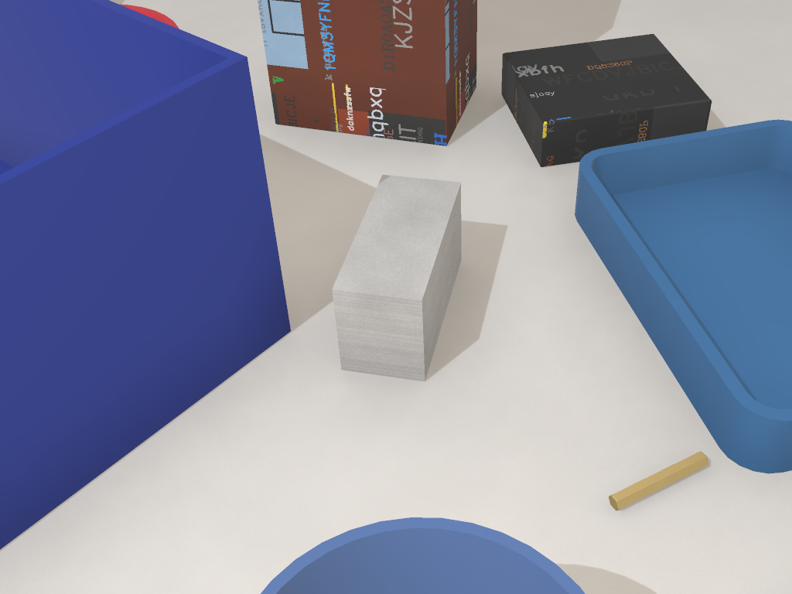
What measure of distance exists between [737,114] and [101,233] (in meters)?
0.341

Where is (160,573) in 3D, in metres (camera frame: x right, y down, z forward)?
(-0.074, 0.087, 0.307)

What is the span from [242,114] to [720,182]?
0.238 meters

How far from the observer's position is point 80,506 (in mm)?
328

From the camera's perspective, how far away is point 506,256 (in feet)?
1.374

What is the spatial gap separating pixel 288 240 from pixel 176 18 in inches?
9.92

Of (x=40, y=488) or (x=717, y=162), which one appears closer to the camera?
(x=40, y=488)

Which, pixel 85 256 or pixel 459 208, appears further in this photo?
pixel 459 208

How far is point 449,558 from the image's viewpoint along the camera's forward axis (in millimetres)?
227

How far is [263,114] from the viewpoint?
51.9cm

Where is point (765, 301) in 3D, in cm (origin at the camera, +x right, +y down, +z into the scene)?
(14.6, 0.2, 38.5)

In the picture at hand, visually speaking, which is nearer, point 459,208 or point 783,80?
point 459,208

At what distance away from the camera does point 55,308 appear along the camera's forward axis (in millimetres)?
293

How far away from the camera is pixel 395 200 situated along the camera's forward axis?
1.259 ft

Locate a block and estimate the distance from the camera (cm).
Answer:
[399,278], 34.8 cm

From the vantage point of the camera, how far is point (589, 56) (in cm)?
49.9

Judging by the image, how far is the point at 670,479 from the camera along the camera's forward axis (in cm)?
32.1

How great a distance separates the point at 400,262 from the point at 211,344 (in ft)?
0.247
